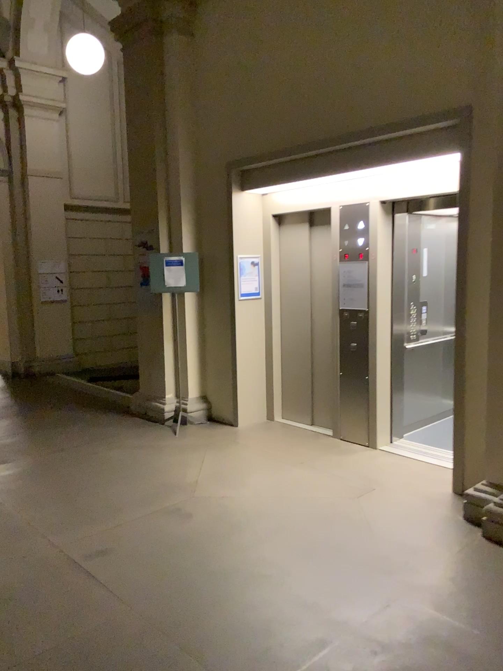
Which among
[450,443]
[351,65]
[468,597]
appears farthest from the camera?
[351,65]

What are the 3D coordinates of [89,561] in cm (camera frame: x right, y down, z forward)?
(-91, 132, 314)

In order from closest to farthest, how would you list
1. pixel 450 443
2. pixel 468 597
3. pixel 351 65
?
1. pixel 468 597
2. pixel 450 443
3. pixel 351 65

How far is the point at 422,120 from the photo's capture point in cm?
396

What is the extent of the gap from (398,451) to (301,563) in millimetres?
2110

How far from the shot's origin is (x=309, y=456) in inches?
192

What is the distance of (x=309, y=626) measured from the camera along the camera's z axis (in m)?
2.55

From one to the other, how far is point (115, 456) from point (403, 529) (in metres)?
2.55

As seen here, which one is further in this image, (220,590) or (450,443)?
(450,443)

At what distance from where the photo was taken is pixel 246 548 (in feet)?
10.7

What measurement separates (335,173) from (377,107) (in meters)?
0.62

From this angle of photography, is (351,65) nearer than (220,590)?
No

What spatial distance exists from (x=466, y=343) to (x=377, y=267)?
133 centimetres

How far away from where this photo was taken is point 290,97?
15.7 feet

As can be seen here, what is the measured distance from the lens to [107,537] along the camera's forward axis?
3.41 metres

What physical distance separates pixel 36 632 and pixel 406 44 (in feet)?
14.0

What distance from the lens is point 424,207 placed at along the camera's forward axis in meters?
4.78

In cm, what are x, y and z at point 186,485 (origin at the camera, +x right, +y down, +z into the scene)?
(-49, 119, 422)

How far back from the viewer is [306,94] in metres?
4.68

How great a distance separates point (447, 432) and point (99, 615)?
3413mm

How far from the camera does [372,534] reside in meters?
3.39

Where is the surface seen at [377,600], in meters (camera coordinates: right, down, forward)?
(0.62, 1.34, 2.73)
